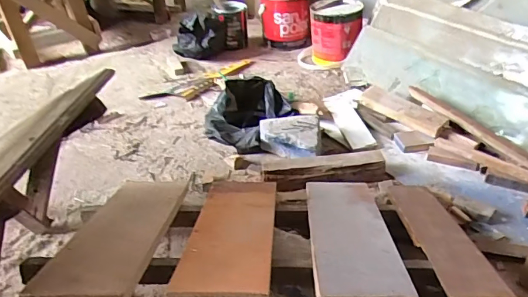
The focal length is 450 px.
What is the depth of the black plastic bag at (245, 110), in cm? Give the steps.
Opposite edges: (272, 81), (216, 141)
Physical size ≈ 18.5 cm
Apparent size = √((272 − 216)² + (141 − 81)²) = 82 px
Depth = focal length × physical size / apparent size = 450 × 18.5 / 82 = 101.5 cm
